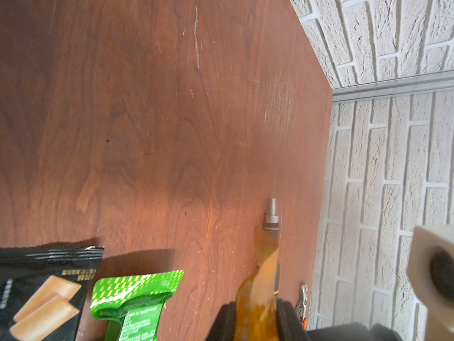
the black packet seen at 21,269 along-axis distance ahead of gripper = 0.024 m.
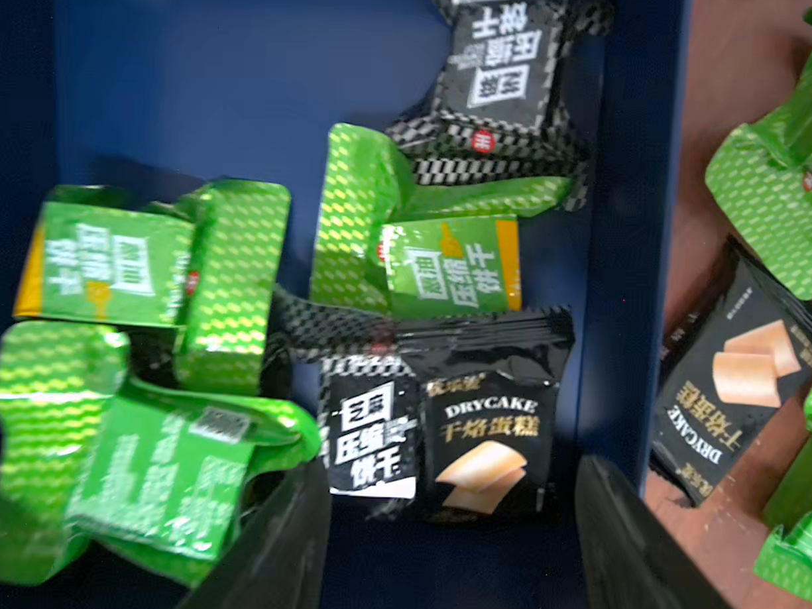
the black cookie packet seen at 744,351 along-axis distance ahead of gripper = 0.062 m.
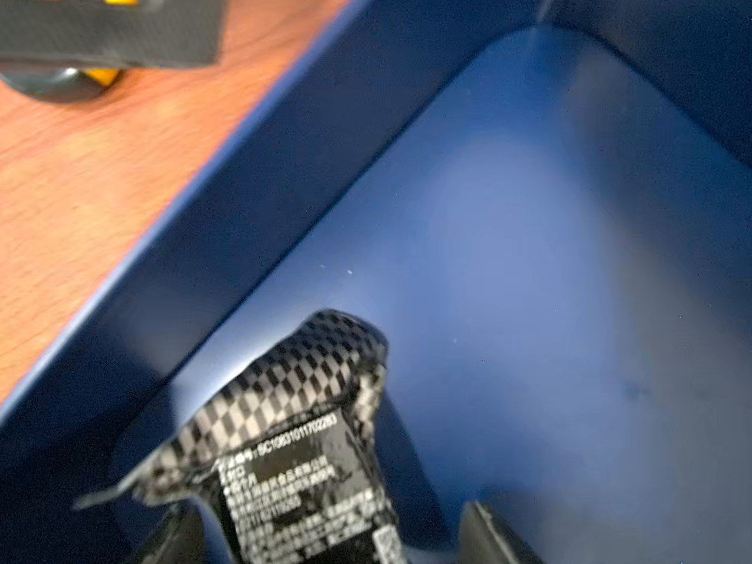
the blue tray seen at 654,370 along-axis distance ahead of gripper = 0.017 m.
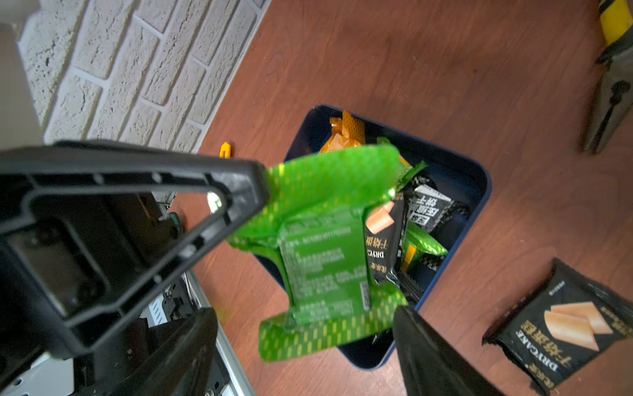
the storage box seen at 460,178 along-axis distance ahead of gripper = 0.139 m.
